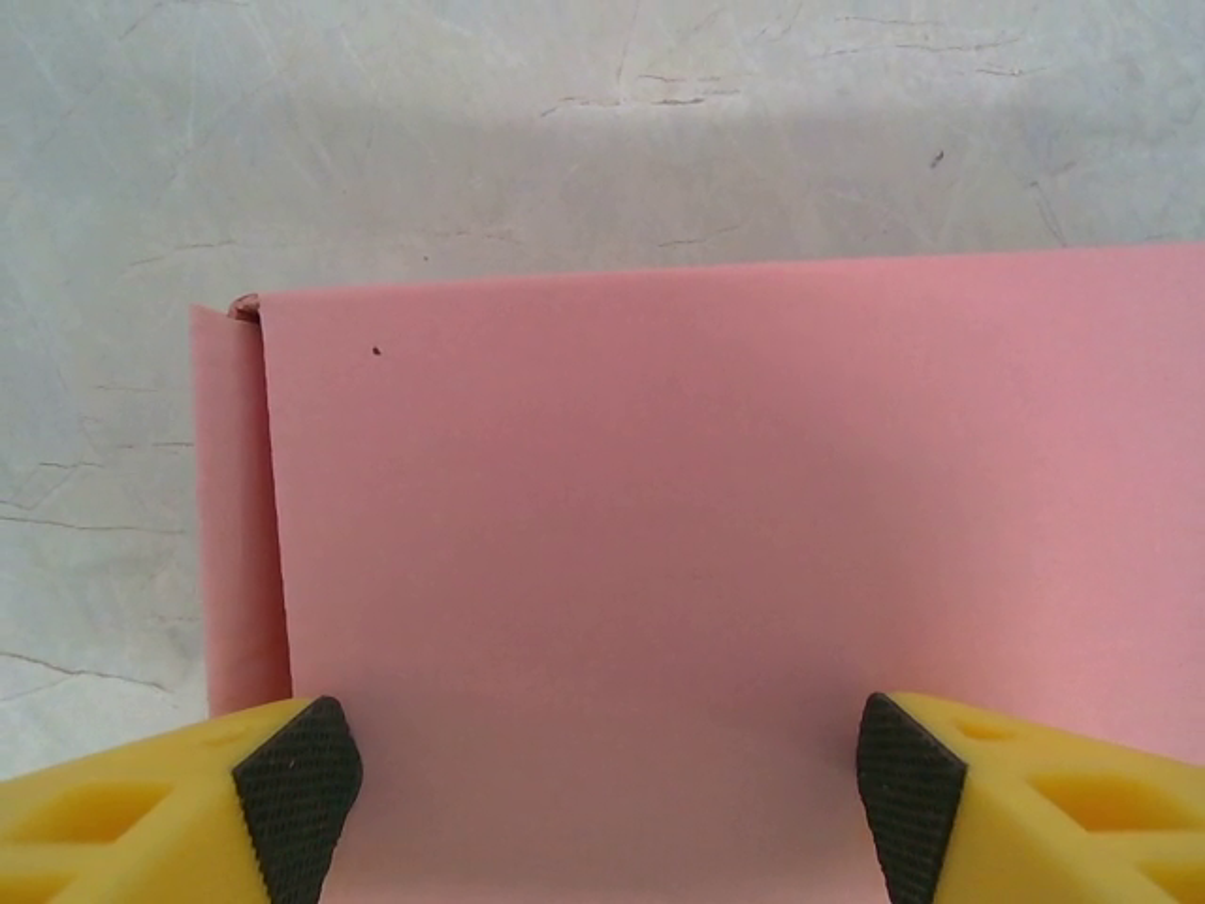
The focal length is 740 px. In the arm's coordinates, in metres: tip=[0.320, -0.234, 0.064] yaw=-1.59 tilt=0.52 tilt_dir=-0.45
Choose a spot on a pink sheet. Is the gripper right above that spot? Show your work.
Pink sheet: pixel (622, 528)
Spot straight below the gripper: (594, 729)
Error right in the image ≈ 0.003 m
Error up in the image ≈ 0.026 m
Image right, in the arm's axes = (cos(yaw), sin(yaw)) = (cos(-1.59), sin(-1.59)) = (-0.019, -1.000)
Image up, in the arm's axes = (-sin(yaw), cos(yaw)) = (1.000, -0.019)
Move = error right · image right + error up · image up = 0.003 · (-0.019, -1.000) + 0.026 · (1.000, -0.019) = (0.026, -0.003) m
Goal = tip + move = (0.320, -0.234) + (0.026, -0.003) = (0.346, -0.237) m
Distance to move = √(0.026² + (-0.003)²) = 0.026 m
Lined up (within 0.02 m)? 0.026 ≥ 0.02, so no
